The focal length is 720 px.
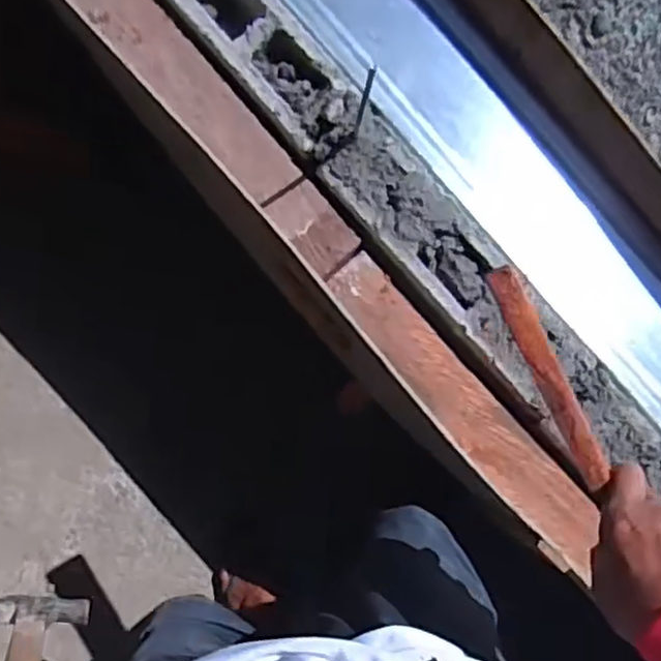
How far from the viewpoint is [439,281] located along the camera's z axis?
86.1 centimetres

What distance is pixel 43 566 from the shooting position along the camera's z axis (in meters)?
1.152

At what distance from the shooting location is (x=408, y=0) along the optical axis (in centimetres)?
87.3

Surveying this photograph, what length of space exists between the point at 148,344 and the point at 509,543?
66.8cm

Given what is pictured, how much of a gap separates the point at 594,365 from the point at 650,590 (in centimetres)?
46.1

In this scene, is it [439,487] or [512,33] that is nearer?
[512,33]

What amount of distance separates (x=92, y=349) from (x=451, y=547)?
73.8 centimetres

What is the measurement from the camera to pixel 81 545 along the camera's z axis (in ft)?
3.833

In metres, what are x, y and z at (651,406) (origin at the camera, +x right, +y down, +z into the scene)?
(0.385, 0.094, 0.874)

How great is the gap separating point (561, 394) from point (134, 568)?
91.3 cm

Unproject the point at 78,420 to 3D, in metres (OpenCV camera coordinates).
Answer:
(-0.429, 0.155, 1.194)

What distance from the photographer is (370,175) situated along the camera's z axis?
857 millimetres

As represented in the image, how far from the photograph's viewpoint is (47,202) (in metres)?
1.145

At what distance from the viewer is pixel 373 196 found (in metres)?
0.856

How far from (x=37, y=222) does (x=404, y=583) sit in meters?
0.838

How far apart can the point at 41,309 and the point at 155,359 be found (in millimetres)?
200

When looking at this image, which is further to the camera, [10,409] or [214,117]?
[10,409]

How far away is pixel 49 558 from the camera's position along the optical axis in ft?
3.804

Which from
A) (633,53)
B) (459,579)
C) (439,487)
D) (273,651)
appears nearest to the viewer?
(273,651)

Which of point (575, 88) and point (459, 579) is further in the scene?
point (575, 88)

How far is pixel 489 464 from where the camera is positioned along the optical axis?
851mm

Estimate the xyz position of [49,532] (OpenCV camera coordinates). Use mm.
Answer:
(-474, 340, 1161)

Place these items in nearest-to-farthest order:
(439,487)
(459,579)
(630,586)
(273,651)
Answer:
1. (630,586)
2. (273,651)
3. (459,579)
4. (439,487)
